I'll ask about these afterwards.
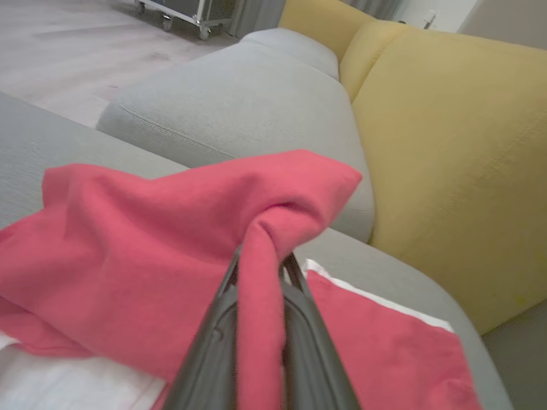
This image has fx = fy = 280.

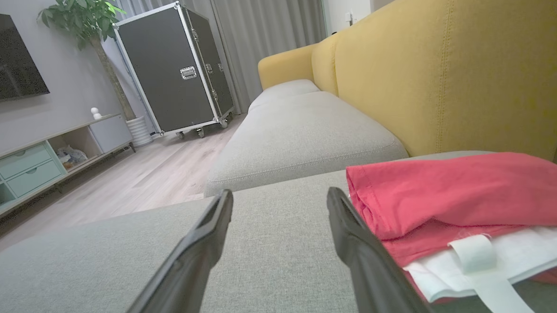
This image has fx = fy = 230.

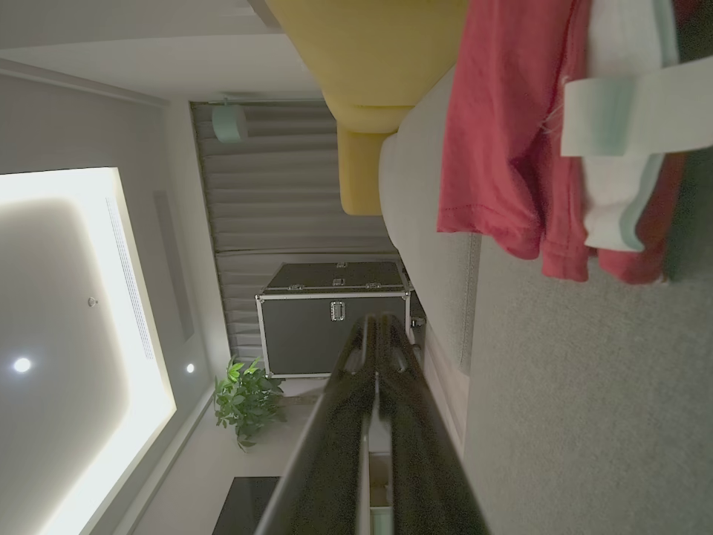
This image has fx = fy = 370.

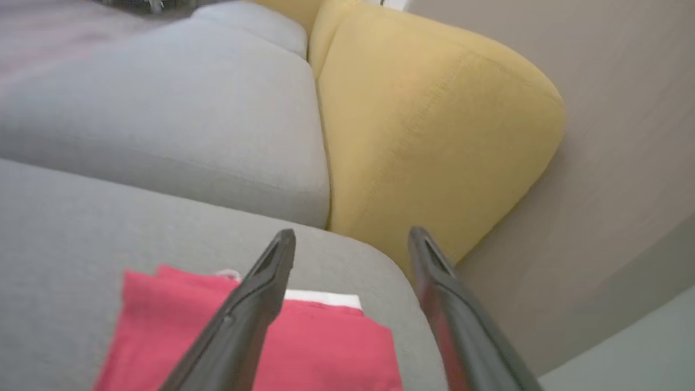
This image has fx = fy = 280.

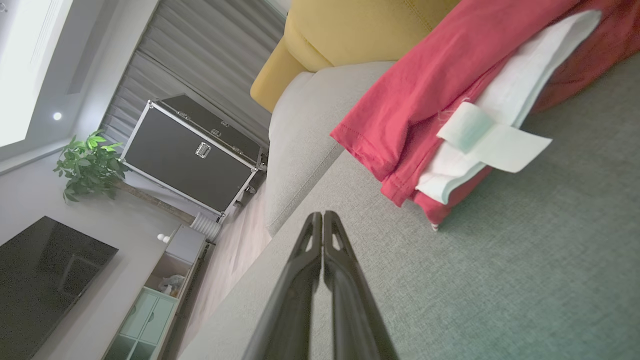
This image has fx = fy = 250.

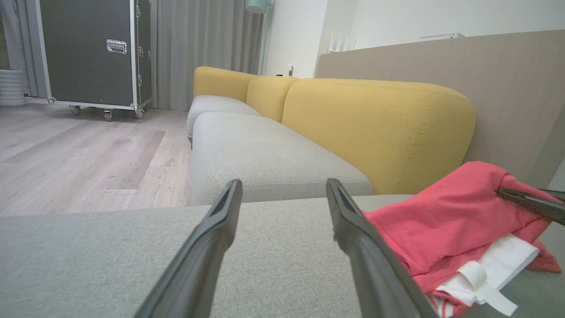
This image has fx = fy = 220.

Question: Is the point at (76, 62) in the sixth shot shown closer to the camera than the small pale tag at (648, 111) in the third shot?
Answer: No.

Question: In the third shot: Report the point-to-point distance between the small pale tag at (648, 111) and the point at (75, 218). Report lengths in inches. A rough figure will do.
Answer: 112

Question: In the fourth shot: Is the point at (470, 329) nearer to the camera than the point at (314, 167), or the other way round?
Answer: point at (470, 329)

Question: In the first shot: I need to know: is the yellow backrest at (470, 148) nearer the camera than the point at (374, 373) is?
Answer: No.

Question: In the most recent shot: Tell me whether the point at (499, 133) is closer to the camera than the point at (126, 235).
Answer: No.

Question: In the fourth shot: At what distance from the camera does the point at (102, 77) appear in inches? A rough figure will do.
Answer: 20

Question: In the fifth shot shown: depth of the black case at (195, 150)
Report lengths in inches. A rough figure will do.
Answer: 98

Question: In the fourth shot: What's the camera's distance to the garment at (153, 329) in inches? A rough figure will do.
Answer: 7

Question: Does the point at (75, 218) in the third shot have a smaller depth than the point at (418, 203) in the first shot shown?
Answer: No.

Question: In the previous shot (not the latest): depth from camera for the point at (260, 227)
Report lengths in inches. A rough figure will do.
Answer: 76

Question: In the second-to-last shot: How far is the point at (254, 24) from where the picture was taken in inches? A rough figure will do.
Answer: 118

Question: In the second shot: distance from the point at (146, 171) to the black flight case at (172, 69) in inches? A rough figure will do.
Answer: 44

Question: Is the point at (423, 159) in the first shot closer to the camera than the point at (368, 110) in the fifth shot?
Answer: No.

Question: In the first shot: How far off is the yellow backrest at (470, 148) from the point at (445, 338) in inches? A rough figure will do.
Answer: 13

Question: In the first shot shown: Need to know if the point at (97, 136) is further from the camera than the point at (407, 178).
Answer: No.

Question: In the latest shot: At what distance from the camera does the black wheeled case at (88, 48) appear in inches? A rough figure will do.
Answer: 71

